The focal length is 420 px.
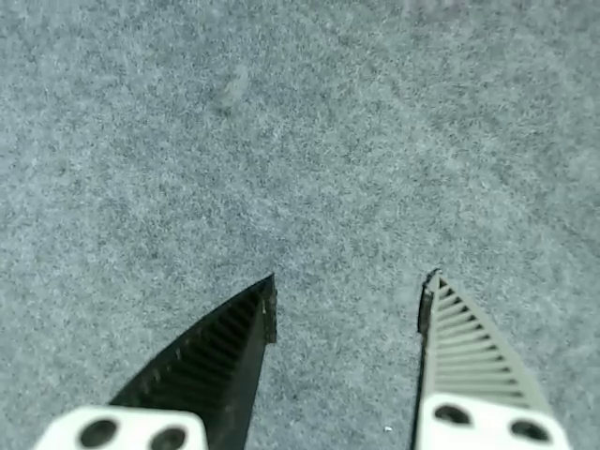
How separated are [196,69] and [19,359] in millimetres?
164

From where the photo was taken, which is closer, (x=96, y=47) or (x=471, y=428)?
(x=471, y=428)

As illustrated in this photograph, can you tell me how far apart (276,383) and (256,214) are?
8.0 centimetres

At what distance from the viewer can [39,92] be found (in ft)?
0.659

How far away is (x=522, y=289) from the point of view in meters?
0.187

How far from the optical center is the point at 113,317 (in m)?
0.203

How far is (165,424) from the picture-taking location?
0.243 ft

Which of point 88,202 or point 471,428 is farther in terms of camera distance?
point 88,202

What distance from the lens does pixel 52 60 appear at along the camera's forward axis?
200 mm

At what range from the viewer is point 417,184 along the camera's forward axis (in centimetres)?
18.9

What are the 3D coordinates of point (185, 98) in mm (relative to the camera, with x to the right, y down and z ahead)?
(-53, -58, 197)

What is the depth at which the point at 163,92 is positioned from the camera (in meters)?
0.197

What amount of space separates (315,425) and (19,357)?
0.147 metres

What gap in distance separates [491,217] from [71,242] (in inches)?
7.65

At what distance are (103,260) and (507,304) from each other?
0.612 feet

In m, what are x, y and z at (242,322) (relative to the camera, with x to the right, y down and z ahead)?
(-0.015, 0.026, 0.113)

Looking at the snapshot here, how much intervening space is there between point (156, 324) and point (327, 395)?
0.087 m

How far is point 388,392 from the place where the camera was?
194mm

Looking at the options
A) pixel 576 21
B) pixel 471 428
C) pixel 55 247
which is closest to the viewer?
pixel 471 428

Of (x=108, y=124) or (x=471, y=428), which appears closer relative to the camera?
(x=471, y=428)

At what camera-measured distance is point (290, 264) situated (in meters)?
0.195

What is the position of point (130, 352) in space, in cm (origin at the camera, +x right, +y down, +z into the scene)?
(-8.0, 6.1, 20.3)

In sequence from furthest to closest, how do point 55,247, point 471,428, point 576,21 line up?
point 55,247, point 576,21, point 471,428
